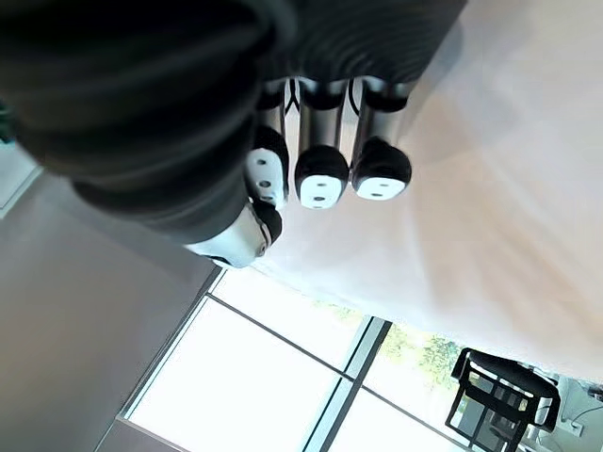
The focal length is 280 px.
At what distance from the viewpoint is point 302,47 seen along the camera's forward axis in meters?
0.062

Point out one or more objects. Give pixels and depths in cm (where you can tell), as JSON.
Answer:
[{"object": "white duvet", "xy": [509, 187], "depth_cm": 14.6}, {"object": "black chair", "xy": [495, 400]}, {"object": "bright window", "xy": [282, 376]}]

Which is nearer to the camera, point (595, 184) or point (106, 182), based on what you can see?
point (106, 182)

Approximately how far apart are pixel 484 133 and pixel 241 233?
119mm

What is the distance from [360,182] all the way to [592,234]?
0.137 m

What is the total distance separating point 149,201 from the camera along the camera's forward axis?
0.059 m

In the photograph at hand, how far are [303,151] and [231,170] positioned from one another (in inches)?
2.07

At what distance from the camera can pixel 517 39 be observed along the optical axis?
98 millimetres

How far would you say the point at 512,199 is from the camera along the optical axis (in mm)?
150

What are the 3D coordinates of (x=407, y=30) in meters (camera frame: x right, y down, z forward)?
(0.025, -0.045, 0.062)

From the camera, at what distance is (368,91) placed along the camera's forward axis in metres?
0.088

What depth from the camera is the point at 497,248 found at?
7.30 inches

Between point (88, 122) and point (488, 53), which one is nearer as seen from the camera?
point (88, 122)

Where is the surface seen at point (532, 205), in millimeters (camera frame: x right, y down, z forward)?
(125, -16, 148)

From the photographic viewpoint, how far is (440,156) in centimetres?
15.7

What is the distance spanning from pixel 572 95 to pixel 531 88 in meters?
0.013

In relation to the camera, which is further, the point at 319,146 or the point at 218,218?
the point at 319,146

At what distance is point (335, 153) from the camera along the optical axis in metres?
0.107
